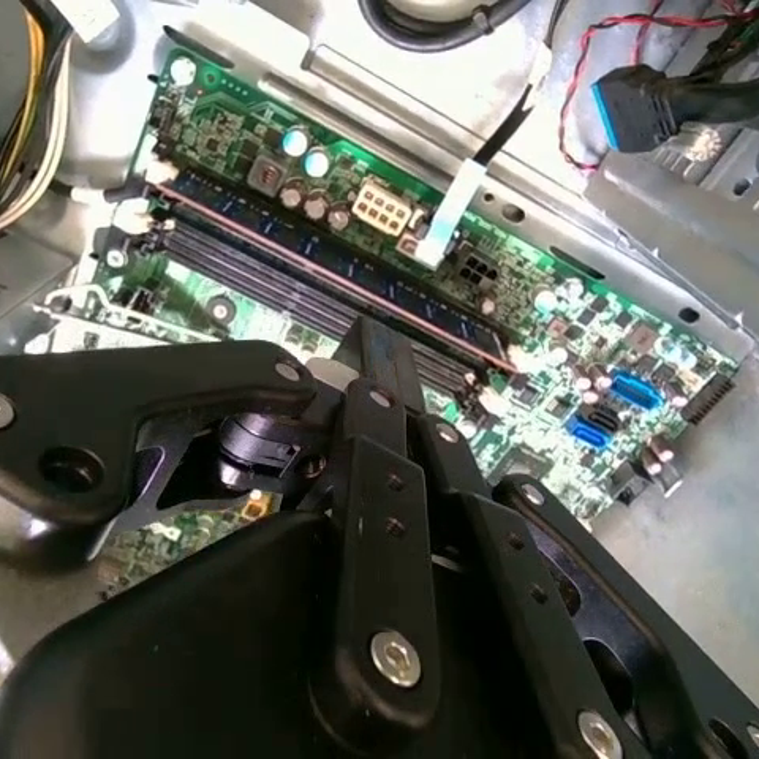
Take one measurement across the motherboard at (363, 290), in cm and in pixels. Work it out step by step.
Real size ~ 23.3 cm
Opposite edges: (148, 207), (698, 421)
Apparent size = sqrt((698 - 148)**2 + (421 - 207)**2) = 590 px
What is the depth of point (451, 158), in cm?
22.6
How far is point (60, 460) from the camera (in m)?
0.072
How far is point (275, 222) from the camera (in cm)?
21.3
